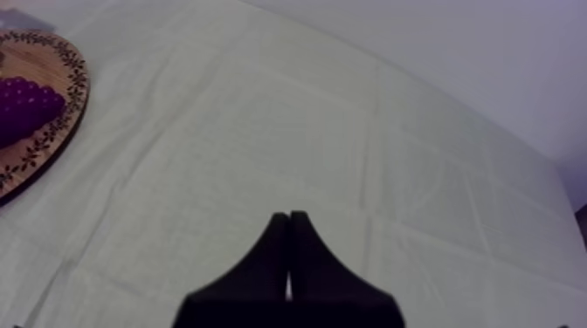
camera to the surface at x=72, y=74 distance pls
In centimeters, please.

35.6 cm.

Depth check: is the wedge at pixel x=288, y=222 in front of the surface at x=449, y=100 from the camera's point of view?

Yep.

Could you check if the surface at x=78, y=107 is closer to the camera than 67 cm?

Yep.

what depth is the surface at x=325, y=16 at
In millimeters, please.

581 mm.

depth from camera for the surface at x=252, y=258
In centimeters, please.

7.7 cm.

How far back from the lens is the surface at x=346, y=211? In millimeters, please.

346 mm.

